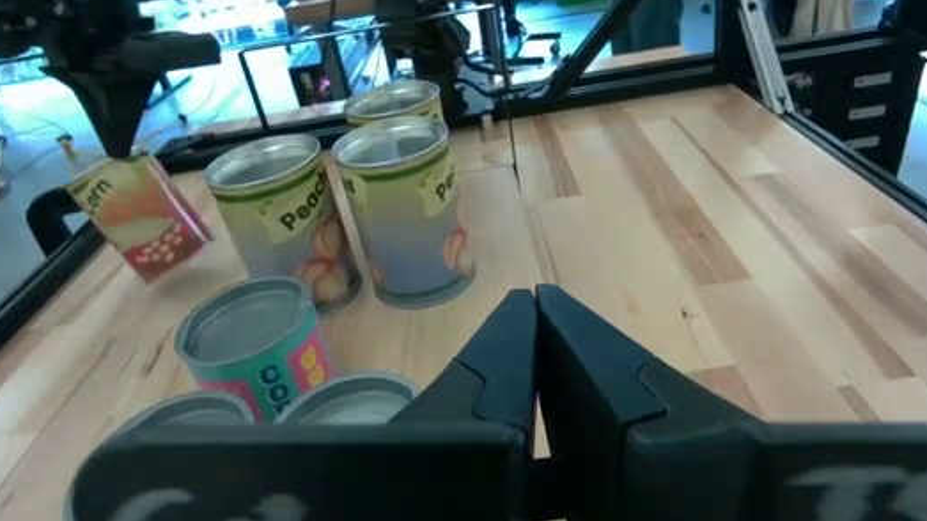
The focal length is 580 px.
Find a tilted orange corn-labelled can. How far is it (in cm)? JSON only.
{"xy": [137, 220], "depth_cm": 46.3}
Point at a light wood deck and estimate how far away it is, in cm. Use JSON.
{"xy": [490, 270], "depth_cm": 37.6}
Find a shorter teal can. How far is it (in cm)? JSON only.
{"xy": [259, 337], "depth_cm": 27.4}
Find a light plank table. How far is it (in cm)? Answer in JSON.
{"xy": [754, 224], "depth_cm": 45.1}
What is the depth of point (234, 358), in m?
0.248
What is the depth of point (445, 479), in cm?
3.6
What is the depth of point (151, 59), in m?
0.375
